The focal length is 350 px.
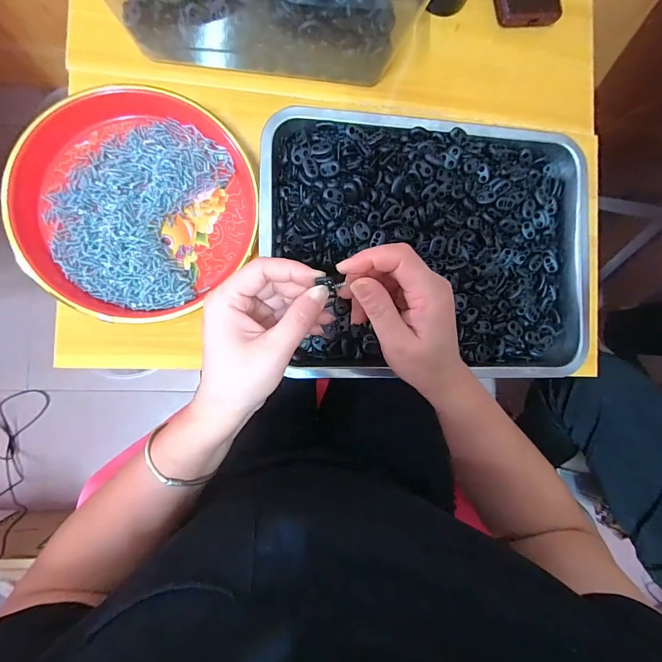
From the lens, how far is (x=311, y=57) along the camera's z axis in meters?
0.36

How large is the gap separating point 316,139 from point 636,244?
0.85 m

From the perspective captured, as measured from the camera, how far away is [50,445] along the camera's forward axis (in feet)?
2.61

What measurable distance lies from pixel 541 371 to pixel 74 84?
0.60m

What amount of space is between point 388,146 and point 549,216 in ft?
0.68

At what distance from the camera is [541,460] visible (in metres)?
0.31

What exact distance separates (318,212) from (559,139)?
0.30 metres

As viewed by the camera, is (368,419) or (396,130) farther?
(368,419)

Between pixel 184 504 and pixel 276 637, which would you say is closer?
pixel 276 637

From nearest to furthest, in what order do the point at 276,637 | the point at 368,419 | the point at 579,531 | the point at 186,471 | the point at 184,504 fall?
the point at 276,637
the point at 186,471
the point at 184,504
the point at 579,531
the point at 368,419

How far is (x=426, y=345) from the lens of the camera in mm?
233

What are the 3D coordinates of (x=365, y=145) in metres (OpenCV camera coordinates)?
(0.034, -0.187, 0.354)

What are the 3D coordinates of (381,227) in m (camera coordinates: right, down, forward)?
(0.050, -0.103, 0.349)

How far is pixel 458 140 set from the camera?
0.37 metres

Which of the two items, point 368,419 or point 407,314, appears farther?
point 368,419

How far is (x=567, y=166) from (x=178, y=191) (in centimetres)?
43.2

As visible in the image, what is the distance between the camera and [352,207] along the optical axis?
1.161 ft

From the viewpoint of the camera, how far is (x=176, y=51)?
0.36m

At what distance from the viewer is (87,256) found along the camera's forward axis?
0.34m

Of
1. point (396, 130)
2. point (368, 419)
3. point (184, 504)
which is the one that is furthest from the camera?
point (368, 419)

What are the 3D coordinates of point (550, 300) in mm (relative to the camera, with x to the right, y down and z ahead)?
(256, -35, 411)

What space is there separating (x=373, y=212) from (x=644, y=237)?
79.2cm

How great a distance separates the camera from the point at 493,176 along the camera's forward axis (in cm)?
38.7
